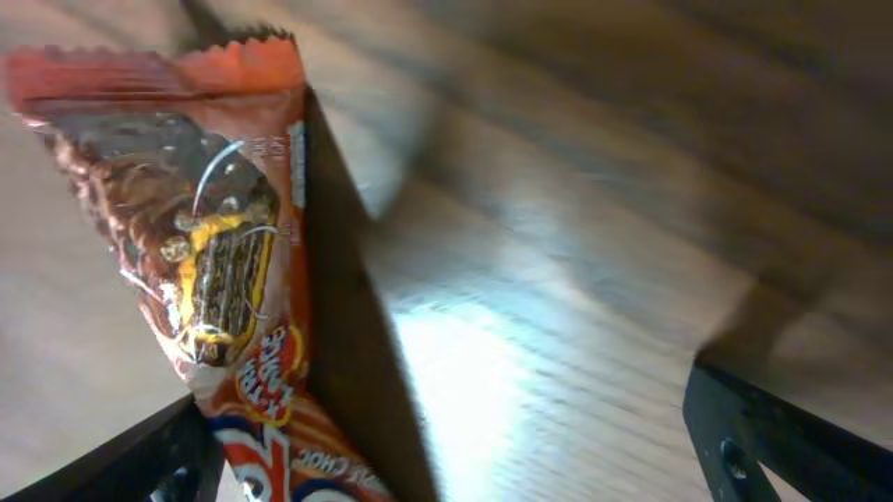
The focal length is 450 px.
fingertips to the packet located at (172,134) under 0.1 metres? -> Yes.
